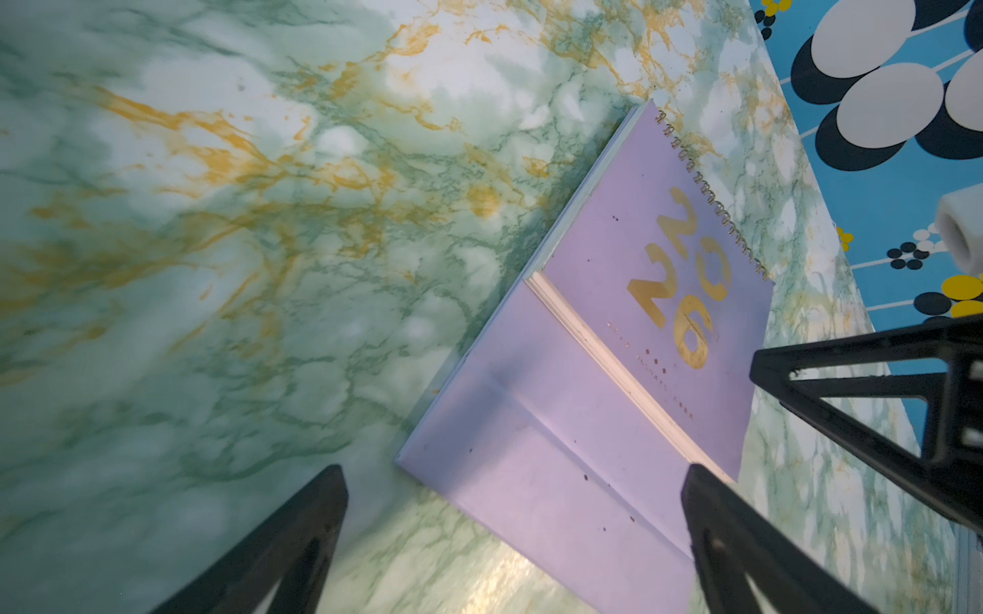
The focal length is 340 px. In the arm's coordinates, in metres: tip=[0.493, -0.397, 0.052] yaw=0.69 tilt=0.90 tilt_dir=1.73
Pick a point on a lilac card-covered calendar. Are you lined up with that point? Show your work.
Lilac card-covered calendar: pixel (599, 389)
Spot straight below the gripper: (463, 464)
Gap right in the image ≈ 0.066 m
Gap up in the image ≈ 0.023 m
Image right, in the arm's axes = (cos(yaw), sin(yaw)) = (cos(0.69), sin(0.69)) = (0.771, 0.637)
Image up, in the arm's axes = (-sin(yaw), cos(yaw)) = (-0.637, 0.771)
Move = gap right * image right + gap up * image up = 0.066 * (0.771, 0.637) + 0.023 * (-0.637, 0.771) = (0.036, 0.060) m
New position = tip + move = (0.493, -0.397) + (0.036, 0.060) = (0.529, -0.337) m
Length of the move = sqrt(0.036^2 + 0.060^2) = 0.070 m
Lined up (within 0.02 m)? 0.070 >= 0.02, so no
